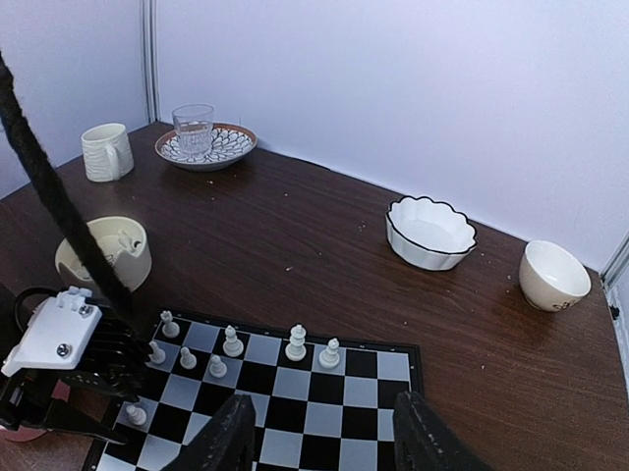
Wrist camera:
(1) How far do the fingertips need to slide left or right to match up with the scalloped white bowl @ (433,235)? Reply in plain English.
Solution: It comes to 17.5 cm to the right.
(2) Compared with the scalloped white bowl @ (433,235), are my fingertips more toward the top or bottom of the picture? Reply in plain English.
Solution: The fingertips are closer to the bottom edge than the scalloped white bowl @ (433,235).
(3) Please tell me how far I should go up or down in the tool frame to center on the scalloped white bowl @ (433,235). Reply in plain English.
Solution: It's 11.7 cm down in the gripper's frame.
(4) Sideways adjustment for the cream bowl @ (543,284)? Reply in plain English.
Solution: 28.8 cm to the right, approximately.
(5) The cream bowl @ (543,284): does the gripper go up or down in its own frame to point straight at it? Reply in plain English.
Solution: Move down.
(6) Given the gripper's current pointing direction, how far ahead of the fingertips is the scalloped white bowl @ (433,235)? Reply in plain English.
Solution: Around 39.3 cm forward.
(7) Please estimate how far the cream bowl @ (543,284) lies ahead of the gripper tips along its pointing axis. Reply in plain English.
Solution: Still 24.5 cm.
